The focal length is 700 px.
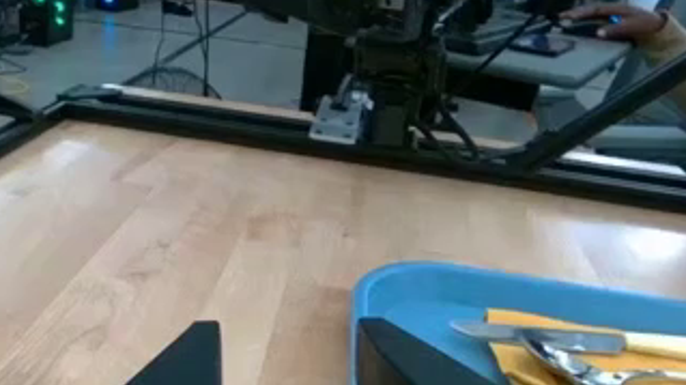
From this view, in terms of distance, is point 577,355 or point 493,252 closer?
point 577,355

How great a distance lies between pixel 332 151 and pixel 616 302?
350mm

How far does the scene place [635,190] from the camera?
778mm

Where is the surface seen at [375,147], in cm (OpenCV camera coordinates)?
(3.2, -4.8, 77.6)

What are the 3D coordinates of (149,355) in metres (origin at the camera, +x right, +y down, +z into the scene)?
(-0.113, 0.096, 0.393)

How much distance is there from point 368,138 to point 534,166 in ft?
0.582

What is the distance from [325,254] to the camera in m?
0.558

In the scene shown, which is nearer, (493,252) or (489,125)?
(493,252)

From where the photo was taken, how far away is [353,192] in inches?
27.50

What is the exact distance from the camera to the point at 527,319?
0.496 meters

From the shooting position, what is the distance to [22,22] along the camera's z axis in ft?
13.208

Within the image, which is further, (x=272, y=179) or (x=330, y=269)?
(x=272, y=179)

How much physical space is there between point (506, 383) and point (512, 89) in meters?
0.760

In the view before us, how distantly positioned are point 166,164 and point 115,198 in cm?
10.9

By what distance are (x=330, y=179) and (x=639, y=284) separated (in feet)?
0.952

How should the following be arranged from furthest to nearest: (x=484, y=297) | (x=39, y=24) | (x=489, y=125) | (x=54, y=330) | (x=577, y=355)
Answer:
(x=39, y=24), (x=489, y=125), (x=484, y=297), (x=577, y=355), (x=54, y=330)

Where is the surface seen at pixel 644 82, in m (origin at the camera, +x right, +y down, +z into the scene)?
(0.292, -0.107, 0.753)

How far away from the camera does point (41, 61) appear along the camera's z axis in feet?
12.080

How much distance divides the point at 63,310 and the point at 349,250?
0.237 m

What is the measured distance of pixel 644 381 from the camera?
44.1 centimetres

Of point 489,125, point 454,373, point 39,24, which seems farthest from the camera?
point 39,24

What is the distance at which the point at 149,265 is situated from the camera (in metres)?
0.491

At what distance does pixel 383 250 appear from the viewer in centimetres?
58.0
